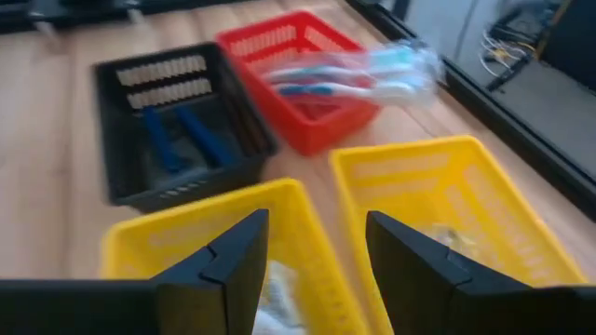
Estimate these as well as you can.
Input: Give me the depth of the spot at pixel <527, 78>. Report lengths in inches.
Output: 68.6 inches.
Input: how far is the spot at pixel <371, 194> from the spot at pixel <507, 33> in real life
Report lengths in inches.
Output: 94.4 inches.
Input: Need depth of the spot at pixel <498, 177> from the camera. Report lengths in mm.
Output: 202 millimeters.
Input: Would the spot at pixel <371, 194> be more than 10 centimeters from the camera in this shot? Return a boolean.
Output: True
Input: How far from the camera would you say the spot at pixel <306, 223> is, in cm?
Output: 18.0 centimeters.
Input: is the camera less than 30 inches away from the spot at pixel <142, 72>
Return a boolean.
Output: True
